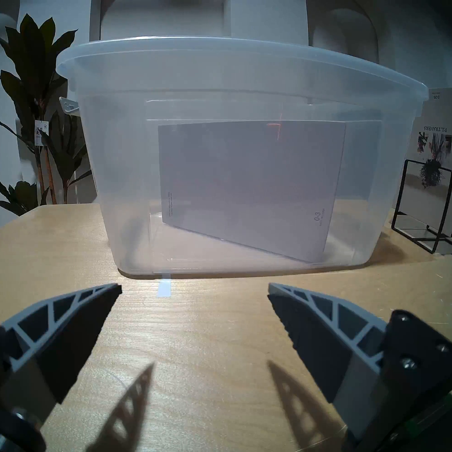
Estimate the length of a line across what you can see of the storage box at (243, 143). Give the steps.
Actual span ≈ 22.5 cm
Edges: (241, 39), (246, 272)
Span in the image = √((246 - 241)² + (272 - 39)²) = 233 px
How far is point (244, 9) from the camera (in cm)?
106.4
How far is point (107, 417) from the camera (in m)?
0.113
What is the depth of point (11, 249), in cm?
31.3
